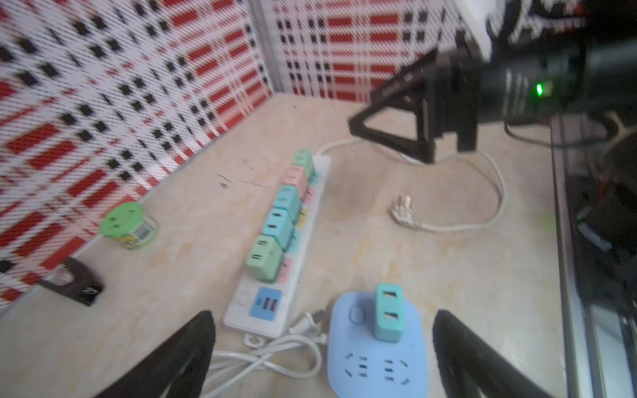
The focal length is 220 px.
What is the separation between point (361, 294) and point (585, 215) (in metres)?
0.307

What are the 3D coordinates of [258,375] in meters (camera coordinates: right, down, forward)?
(-0.074, 0.192, 0.256)

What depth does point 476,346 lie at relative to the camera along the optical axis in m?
0.072

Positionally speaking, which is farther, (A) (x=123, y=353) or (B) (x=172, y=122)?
(B) (x=172, y=122)

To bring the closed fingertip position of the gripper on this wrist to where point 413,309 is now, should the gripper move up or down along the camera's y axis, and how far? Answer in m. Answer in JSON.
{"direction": "down", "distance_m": 0.069}

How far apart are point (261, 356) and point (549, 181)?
482 mm

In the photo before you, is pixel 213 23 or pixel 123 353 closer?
pixel 123 353

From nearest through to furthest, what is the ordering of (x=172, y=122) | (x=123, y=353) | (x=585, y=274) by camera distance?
(x=585, y=274) < (x=123, y=353) < (x=172, y=122)

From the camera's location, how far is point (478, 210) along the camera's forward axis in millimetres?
347

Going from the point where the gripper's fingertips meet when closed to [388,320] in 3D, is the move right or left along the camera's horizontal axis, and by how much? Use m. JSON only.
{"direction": "right", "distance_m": 0.061}

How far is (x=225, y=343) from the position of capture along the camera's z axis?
283 millimetres

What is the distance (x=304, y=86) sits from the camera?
29.64 inches

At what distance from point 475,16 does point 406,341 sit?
0.872ft

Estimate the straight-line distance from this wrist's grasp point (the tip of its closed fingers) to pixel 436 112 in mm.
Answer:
149

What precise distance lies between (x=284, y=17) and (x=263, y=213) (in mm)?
548

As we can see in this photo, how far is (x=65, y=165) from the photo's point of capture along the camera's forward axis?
424 millimetres

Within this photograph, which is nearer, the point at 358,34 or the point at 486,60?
the point at 486,60

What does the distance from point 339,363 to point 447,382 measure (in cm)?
17.4

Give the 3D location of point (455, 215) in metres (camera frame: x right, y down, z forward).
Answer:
(0.205, 0.028, 0.347)

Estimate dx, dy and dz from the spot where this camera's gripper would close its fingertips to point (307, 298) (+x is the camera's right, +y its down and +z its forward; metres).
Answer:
(-0.021, 0.078, 0.209)

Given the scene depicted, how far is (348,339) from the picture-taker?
24.0 cm

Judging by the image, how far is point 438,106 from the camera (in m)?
0.157

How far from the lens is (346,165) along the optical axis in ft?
1.502

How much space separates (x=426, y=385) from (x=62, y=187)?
0.660m

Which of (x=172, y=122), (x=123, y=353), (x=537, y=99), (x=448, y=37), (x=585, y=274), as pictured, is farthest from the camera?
(x=172, y=122)

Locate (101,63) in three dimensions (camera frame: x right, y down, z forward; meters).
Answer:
(-0.425, -0.237, 0.427)

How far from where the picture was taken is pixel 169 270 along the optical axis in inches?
14.43
